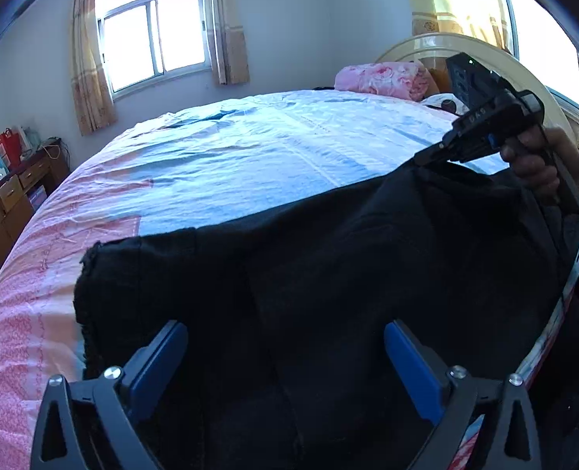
### Camera distance of point (282, 303)?
4.0 inches.

### Locate the bed with one point.
(252, 155)

### Along the camera's depth axis, how much farther is point (240, 213) than point (367, 324)?
4.4 inches.

